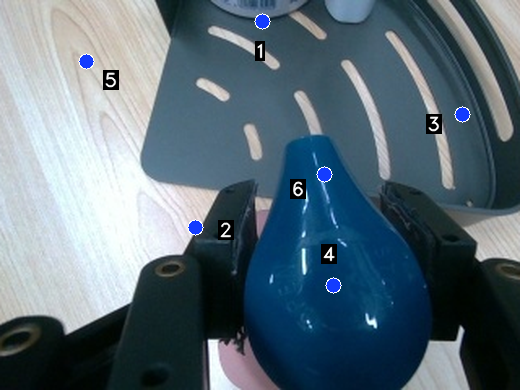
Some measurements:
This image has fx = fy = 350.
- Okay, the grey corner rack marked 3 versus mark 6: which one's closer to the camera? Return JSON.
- {"result": "mark 6"}
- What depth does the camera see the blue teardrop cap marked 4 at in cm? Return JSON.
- {"result_cm": 6.9}
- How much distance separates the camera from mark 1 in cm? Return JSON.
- {"result_cm": 24.4}
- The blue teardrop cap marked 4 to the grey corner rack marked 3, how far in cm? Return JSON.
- {"result_cm": 21.0}
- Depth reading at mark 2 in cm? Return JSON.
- {"result_cm": 21.3}
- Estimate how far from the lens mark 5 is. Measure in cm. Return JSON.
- {"result_cm": 24.1}
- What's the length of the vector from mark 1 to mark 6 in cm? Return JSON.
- {"result_cm": 20.0}
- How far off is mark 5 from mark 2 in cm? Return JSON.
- {"result_cm": 13.6}
